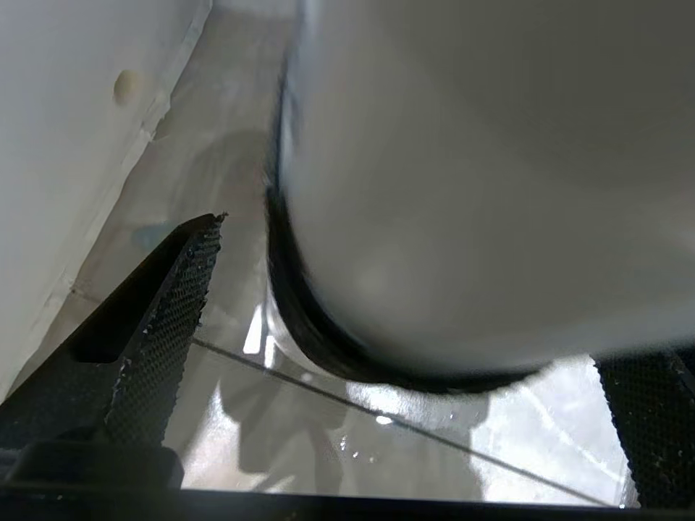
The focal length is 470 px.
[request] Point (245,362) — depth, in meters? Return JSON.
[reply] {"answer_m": 0.209}
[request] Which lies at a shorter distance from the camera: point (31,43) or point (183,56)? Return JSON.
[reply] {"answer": "point (31,43)"}
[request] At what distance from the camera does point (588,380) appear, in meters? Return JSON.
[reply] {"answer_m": 0.233}
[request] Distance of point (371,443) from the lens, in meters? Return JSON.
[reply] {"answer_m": 0.211}
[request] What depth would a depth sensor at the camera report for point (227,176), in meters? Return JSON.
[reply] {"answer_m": 0.223}
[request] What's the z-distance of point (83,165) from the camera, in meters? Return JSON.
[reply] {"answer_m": 0.198}
